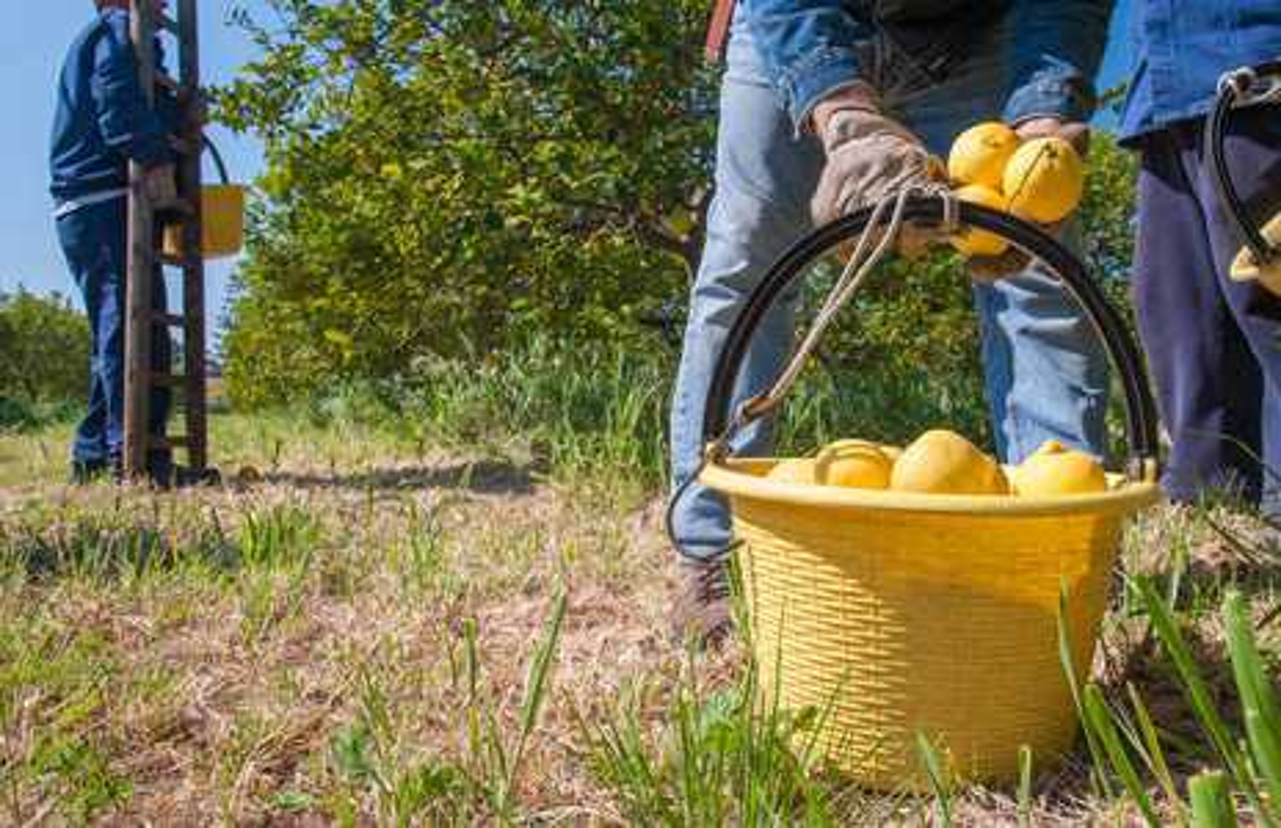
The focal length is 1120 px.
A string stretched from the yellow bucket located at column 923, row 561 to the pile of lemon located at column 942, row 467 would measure 9 centimeters.
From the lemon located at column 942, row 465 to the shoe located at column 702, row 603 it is 46 centimeters.
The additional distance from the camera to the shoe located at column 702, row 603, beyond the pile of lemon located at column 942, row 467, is 37 centimeters.
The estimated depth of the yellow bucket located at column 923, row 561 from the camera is 96 centimeters.
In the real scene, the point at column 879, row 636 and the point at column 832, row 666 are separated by 6 centimeters, point to point.
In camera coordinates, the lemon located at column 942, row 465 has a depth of 99 centimeters.
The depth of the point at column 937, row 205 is 102 centimeters.
